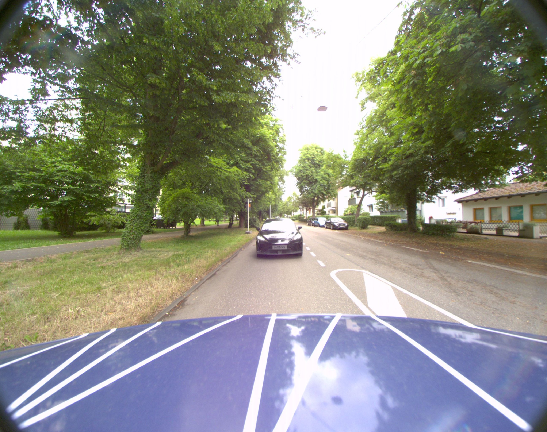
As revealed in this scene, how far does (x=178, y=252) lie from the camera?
7.82m

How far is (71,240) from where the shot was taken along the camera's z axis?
12.2 m

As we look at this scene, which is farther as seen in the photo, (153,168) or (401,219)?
(401,219)

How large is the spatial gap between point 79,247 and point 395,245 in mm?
15780

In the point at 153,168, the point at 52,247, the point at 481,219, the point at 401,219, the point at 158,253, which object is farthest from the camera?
the point at 401,219

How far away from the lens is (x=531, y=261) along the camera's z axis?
6667 millimetres

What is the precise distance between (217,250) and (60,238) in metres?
12.3

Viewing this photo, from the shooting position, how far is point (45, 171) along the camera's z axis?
34.2ft

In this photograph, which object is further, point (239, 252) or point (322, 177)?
point (322, 177)

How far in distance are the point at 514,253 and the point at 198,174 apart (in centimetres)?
1369

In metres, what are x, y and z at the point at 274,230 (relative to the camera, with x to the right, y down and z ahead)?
(-0.01, 0.59, 9.27)

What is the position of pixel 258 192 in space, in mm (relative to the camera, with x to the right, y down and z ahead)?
(-1727, -2763, 20946)

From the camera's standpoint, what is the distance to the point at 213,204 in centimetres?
1027

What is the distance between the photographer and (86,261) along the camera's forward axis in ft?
20.6

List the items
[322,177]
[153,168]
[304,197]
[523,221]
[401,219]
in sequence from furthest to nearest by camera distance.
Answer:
[304,197], [322,177], [401,219], [523,221], [153,168]

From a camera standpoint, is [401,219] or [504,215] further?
[401,219]

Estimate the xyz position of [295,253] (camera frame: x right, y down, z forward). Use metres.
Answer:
(0.76, 1.28, 7.08)

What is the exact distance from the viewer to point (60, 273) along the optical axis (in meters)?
4.90

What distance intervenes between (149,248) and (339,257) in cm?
844

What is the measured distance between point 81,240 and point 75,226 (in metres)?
2.43

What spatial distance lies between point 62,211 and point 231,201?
1104 centimetres

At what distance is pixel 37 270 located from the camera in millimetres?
5486

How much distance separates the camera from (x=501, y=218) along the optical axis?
14.3 m
